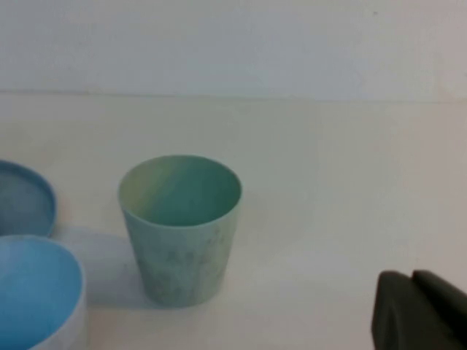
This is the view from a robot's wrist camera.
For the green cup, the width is 0.069m.
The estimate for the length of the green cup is 0.108m.
